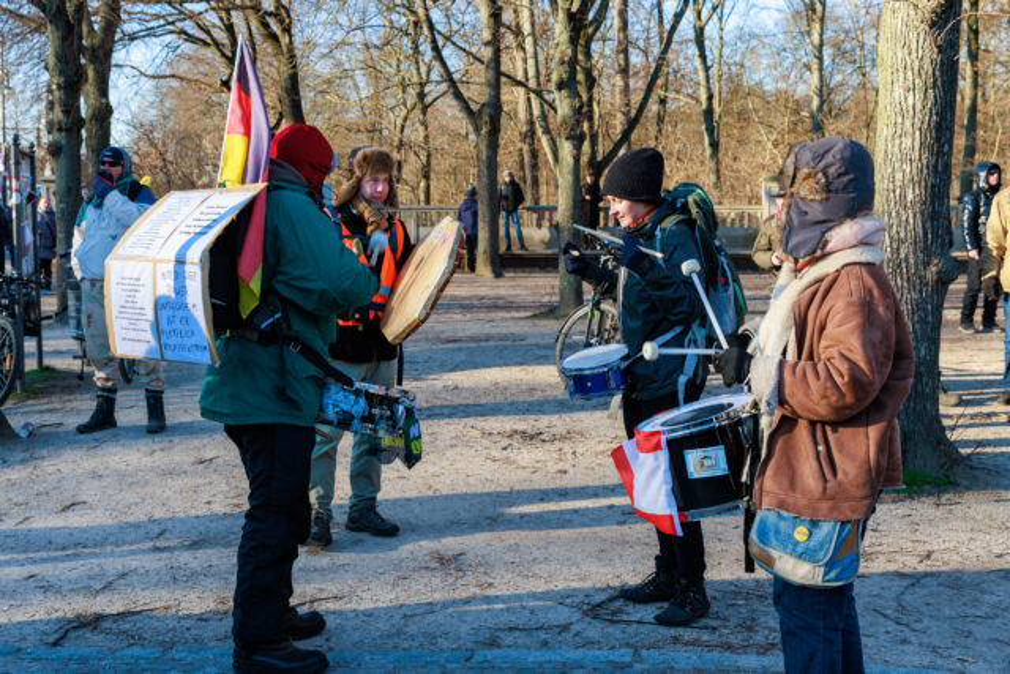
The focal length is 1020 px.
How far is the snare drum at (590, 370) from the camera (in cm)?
420.7
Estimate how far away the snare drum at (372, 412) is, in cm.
403.9
